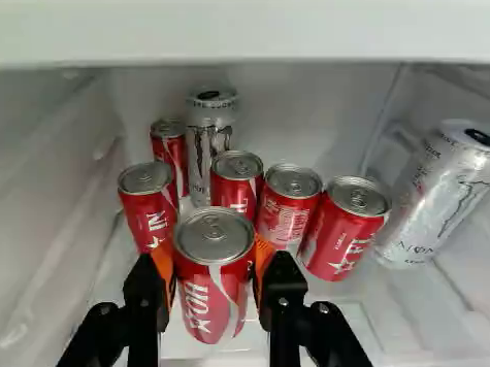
1. What is the longest measurement of the red can located at (354, 207)? Give it in m.
0.108 m
2. Estimate depth: the red can located at (354, 207). Give it in m.
0.212 m
3. Compute the depth of the fridge in camera coordinates. Give it in m.
0.169 m
